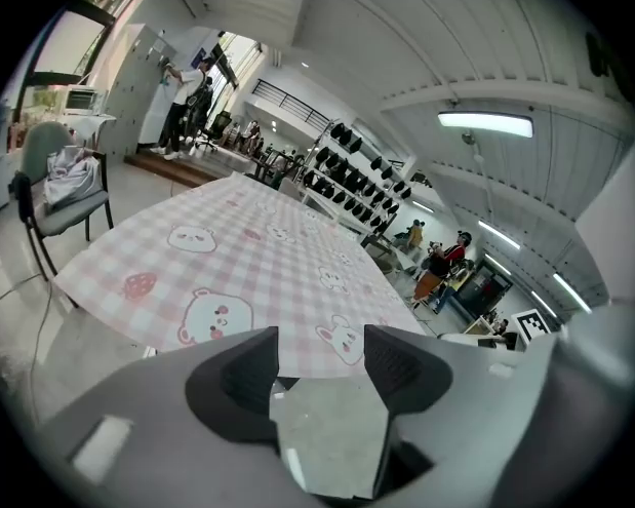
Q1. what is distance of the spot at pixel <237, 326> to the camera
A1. 0.161 metres.

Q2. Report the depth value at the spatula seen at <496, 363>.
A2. No spatula in view.

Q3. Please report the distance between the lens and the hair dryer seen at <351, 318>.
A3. Not in frame.

